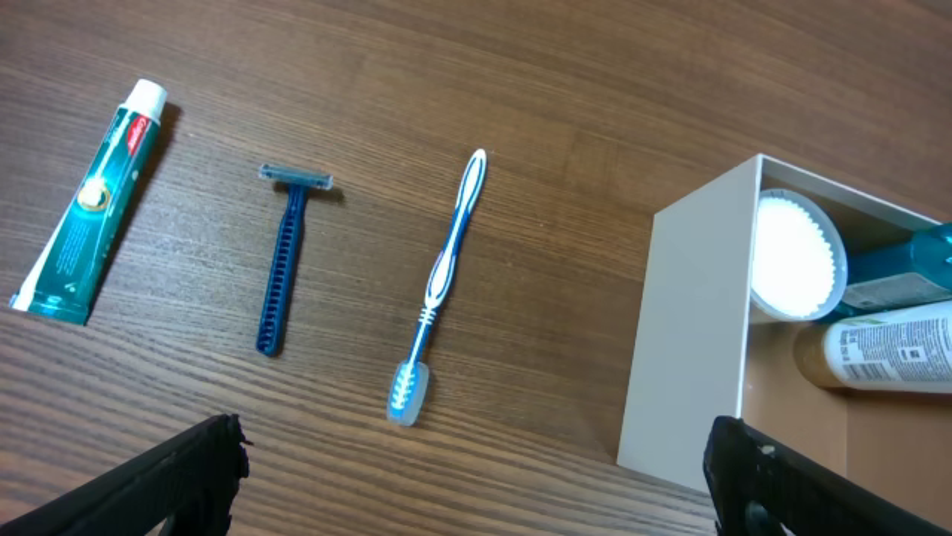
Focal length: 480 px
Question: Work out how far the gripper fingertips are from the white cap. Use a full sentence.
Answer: Measured at the fingertips, my distance to the white cap is 29.9 centimeters.

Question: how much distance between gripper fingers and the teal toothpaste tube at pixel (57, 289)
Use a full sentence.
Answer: The teal toothpaste tube is located 27.9 centimeters from the end effector's fingertips.

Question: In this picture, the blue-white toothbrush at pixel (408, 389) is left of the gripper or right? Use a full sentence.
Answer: In this image, the blue-white toothbrush sits on the gripper's left.

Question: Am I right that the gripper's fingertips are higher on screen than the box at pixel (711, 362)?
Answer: No.

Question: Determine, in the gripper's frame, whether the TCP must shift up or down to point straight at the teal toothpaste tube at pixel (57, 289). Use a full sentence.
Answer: In the gripper's frame, pointing straight at the teal toothpaste tube at pixel (57, 289) requires the gripper to move down.

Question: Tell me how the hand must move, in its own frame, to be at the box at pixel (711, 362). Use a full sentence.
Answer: Measured from the fingertips in the end effector's frame, the box at pixel (711, 362) lies 12.3 centimeters right, 8.2 centimeters down and 13.4 centimeters forward.

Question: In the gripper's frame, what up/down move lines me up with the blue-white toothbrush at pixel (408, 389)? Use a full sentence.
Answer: The up/down move of the end effector in its own frame that lines it up with the blue-white toothbrush at pixel (408, 389) is 10.9 centimeters down.

